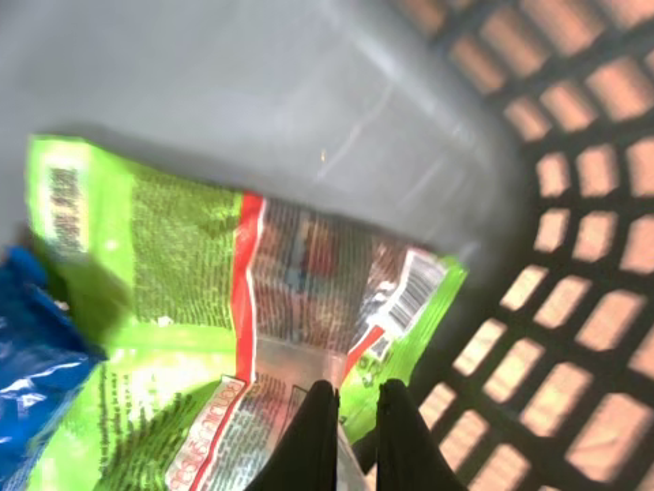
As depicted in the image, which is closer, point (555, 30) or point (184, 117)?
point (555, 30)

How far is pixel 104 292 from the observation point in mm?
172

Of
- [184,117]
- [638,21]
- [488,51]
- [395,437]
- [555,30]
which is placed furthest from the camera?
[184,117]

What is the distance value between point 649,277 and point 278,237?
13.2 centimetres

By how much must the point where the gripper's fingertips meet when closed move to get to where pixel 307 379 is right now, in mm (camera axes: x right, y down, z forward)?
(-12, 16, 70)

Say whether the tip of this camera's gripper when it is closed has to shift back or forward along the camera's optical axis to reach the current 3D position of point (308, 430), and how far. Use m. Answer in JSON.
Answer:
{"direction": "back", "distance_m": 0.023}

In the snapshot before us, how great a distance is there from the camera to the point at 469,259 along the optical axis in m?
0.21

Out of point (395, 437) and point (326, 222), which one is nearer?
point (395, 437)

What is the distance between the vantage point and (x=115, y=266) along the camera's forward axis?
6.73 inches

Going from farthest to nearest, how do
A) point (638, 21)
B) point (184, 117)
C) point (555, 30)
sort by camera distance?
1. point (184, 117)
2. point (555, 30)
3. point (638, 21)

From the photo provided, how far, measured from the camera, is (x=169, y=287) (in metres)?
0.17

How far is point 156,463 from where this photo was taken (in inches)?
6.56

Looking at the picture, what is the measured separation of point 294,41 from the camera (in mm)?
184

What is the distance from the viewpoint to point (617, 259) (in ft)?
0.51

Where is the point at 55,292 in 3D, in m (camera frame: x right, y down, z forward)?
(-0.102, 0.018, 0.171)

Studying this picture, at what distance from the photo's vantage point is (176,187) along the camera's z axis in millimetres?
175

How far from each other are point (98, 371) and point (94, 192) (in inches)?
2.64

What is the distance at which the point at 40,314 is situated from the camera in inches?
6.38

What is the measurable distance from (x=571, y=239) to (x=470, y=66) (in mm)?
82

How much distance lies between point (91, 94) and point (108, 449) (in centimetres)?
13.5

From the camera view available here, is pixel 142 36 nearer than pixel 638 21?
No

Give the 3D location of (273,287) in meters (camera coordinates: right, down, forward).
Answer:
(-0.020, 0.016, 0.170)

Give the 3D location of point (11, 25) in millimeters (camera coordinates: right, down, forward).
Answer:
(-113, -79, 164)

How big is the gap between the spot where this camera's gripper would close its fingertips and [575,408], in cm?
9.2

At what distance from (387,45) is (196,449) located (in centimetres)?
17.7

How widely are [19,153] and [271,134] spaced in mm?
95

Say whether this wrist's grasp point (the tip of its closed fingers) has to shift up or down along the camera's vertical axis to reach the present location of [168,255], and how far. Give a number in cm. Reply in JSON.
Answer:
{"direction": "up", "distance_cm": 3.0}
